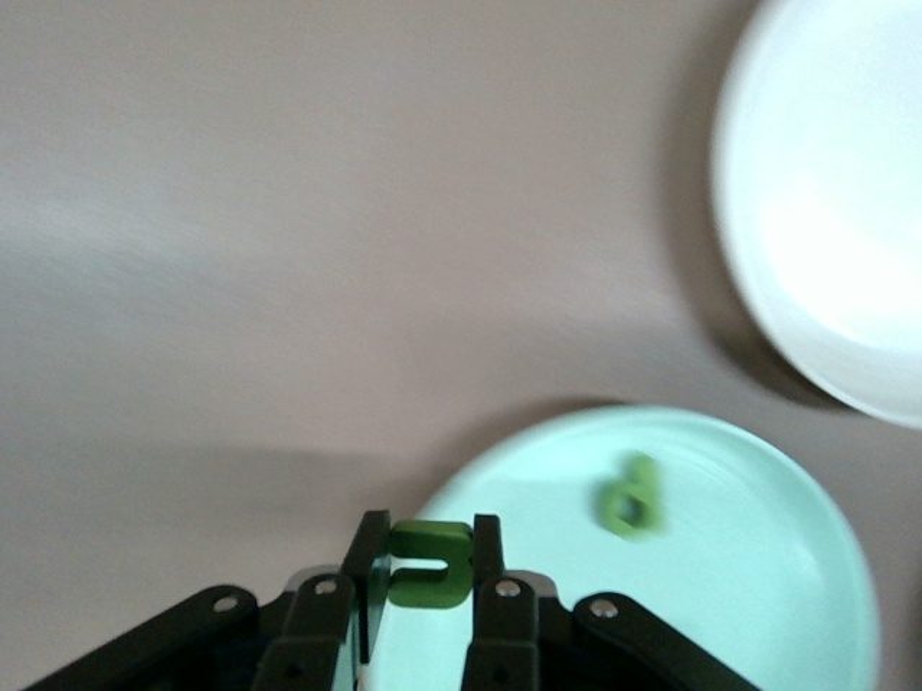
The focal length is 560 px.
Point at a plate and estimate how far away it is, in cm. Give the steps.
Pixel: (754, 567)
Endpoints: (491, 451), (874, 610)
Size in the image = √((874 − 491)² + (610 − 451)²) = 415 px
Physical size ≈ 17.0 cm
Distance from the camera = focal length × physical size ÷ size in the image = 560 × 17.0 ÷ 415 = 22.9 cm
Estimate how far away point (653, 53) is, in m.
0.214
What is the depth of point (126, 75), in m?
0.198
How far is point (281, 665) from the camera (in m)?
0.086
